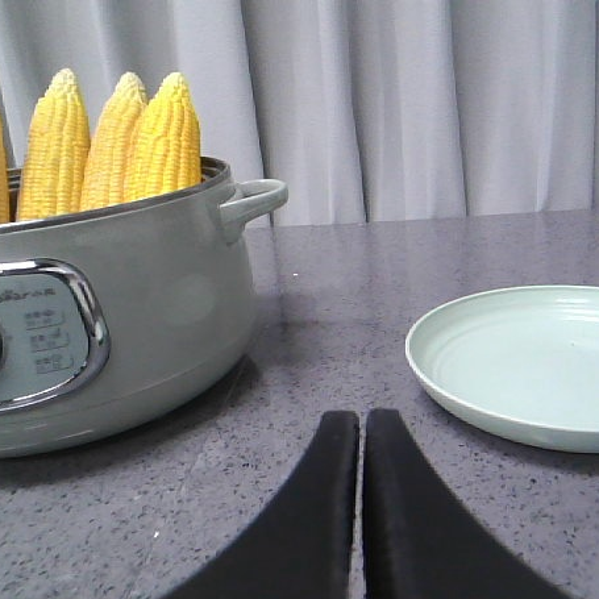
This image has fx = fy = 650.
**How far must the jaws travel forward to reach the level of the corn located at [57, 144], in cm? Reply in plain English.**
In the pointing direction, the distance still to close between the jaws and the corn located at [57, 144] is 38.1 cm.

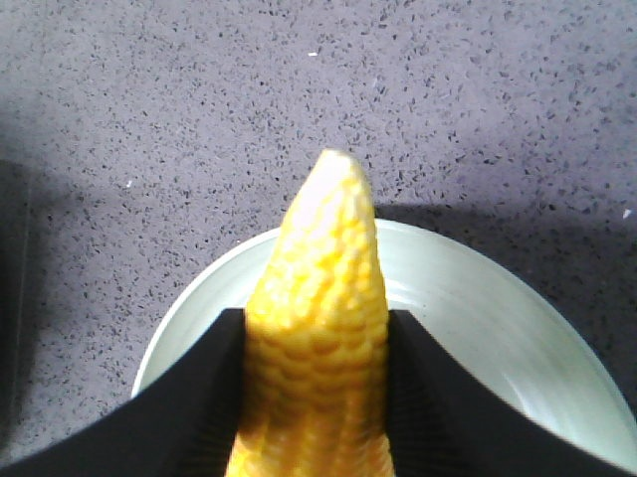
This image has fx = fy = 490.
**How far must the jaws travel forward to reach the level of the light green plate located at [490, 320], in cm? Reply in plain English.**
In the pointing direction, the distance still to close between the jaws and the light green plate located at [490, 320] is 4.3 cm.

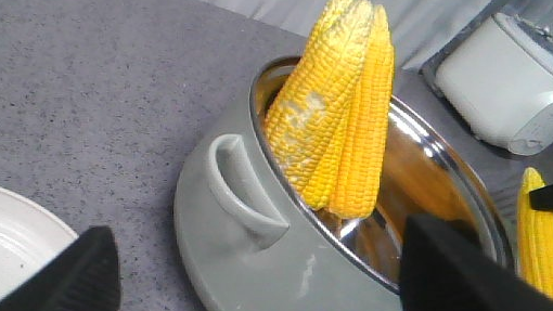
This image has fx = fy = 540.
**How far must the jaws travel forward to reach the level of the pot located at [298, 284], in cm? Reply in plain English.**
In the pointing direction, the distance still to close between the jaws and the pot located at [298, 284] is 16.0 cm.

